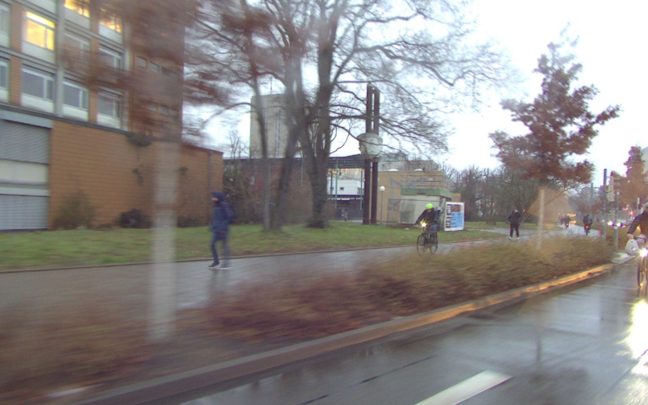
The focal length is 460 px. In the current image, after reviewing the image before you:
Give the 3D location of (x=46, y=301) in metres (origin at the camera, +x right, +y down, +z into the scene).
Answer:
(-3.99, 1.37, 6.35)

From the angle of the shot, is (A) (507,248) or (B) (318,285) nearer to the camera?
(B) (318,285)

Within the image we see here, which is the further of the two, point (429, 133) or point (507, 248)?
point (429, 133)

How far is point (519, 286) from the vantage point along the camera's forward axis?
9702 mm

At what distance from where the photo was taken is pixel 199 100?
15.0 feet

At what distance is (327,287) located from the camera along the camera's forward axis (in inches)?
265

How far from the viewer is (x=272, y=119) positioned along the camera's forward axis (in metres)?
15.0

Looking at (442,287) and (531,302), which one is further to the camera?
(531,302)

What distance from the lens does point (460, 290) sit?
8.34m

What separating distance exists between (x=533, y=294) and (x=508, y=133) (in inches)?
207

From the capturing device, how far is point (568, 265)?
12631 millimetres

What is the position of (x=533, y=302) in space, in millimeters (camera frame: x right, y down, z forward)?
(4517, 2097, 10393)

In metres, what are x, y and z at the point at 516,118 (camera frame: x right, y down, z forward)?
(5.53, -2.33, 14.07)

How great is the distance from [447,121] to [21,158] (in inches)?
729

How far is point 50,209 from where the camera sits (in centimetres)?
1951

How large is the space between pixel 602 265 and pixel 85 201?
19.6m

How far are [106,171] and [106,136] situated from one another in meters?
1.65

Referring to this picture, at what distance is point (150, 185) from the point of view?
23.3 meters

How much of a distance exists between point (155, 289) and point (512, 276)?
7041 mm

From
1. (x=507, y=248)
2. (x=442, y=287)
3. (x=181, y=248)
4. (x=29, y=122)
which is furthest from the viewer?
(x=29, y=122)

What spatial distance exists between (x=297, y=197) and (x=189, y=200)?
8.53 metres

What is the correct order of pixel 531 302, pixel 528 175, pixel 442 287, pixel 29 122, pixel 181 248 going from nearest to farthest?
pixel 442 287 → pixel 531 302 → pixel 181 248 → pixel 528 175 → pixel 29 122

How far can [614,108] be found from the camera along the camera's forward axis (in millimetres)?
13256
